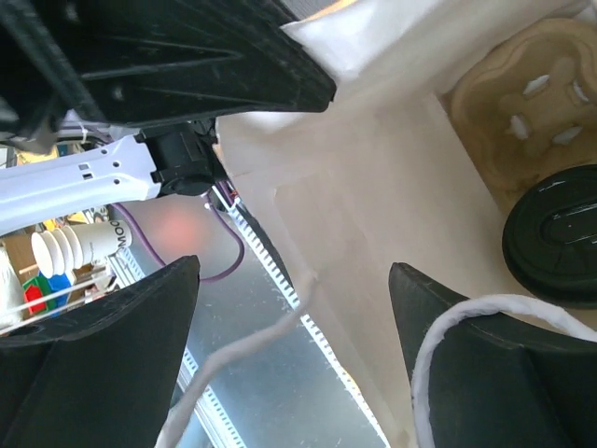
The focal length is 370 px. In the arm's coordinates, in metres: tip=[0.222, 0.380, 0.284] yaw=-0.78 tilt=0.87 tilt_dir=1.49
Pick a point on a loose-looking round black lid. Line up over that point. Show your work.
Loose-looking round black lid: pixel (550, 231)
Where the gripper would land: (302, 263)
Gap right in the image ≈ 0.079 m
Gap up in the image ≈ -0.005 m (measured parallel to the ground, though from here the point appears above the landing spot)
Image right, in the arm's axes = (cos(yaw), sin(yaw)) = (cos(-0.78), sin(-0.78)) = (0.711, -0.703)
Image up, in the arm's axes = (-sin(yaw), cos(yaw)) = (0.703, 0.711)
Move = gap right × image right + gap up × image up = 0.079 × (0.711, -0.703) + (-0.005) × (0.703, 0.711) = (0.053, -0.059) m
Target = tip + move = (0.222, 0.380) + (0.053, -0.059) = (0.275, 0.321) m
Distance to move = √(0.053² + (-0.059)²) = 0.079 m
Lined up already (within 0.02 m)? 0.079 ≥ 0.02, so no
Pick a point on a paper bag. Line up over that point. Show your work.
Paper bag: pixel (359, 187)
Where the gripper would land: (302, 263)
Gap right in the image ≈ -0.002 m
Gap up in the image ≈ 0.026 m
Image right, in the arm's axes = (cos(yaw), sin(yaw)) = (cos(-0.78), sin(-0.78)) = (0.711, -0.703)
Image up, in the arm's axes = (-sin(yaw), cos(yaw)) = (0.703, 0.711)
Move = gap right × image right + gap up × image up = -0.002 × (0.711, -0.703) + 0.026 × (0.703, 0.711) = (0.017, 0.020) m
Target = tip + move = (0.222, 0.380) + (0.017, 0.020) = (0.239, 0.400) m
Distance to move = √(0.017² + 0.020²) = 0.026 m
Lined up already (within 0.02 m)? 0.026 ≥ 0.02, so no
